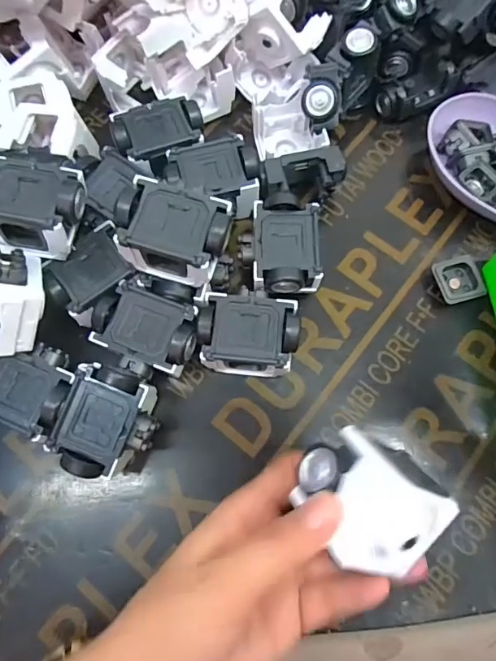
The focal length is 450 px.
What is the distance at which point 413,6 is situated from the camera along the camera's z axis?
32.1 centimetres

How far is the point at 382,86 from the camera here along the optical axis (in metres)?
0.344

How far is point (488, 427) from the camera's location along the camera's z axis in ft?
0.971

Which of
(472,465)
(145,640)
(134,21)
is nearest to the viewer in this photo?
(145,640)

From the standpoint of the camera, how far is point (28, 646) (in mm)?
265

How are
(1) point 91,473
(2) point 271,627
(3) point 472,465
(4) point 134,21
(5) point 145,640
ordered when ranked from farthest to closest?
1. (4) point 134,21
2. (3) point 472,465
3. (1) point 91,473
4. (2) point 271,627
5. (5) point 145,640

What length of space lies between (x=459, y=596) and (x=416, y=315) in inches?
6.89

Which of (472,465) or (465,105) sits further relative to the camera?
(465,105)

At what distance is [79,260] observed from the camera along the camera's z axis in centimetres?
28.9

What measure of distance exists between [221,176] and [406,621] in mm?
298

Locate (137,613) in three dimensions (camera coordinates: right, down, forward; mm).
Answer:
(-46, 118, 189)

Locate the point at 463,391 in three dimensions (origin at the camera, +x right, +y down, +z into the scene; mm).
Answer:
(144, 41, 302)

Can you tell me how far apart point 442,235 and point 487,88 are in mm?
117

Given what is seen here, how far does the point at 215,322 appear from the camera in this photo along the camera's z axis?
272 mm

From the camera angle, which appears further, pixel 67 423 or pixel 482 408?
pixel 482 408

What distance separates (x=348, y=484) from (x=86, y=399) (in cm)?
15.5

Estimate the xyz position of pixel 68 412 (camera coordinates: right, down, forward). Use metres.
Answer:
(-0.103, 0.047, 0.259)

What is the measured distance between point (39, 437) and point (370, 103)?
1.106 ft

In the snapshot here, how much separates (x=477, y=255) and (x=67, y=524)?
33.2cm

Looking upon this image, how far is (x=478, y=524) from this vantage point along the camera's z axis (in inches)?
10.94

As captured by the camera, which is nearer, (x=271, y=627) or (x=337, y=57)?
(x=271, y=627)

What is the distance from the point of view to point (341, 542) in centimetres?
18.5

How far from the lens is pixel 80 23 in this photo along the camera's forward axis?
336mm
